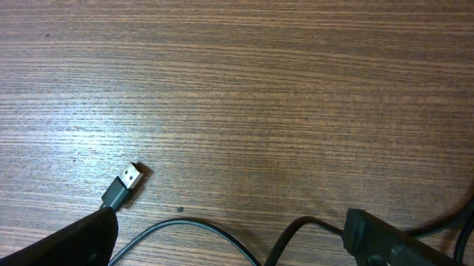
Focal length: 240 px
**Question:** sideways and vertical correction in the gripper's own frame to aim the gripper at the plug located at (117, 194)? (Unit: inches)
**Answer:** left 2.9 in, down 1.0 in

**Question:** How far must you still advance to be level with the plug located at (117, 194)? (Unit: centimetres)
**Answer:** around 4.6 cm

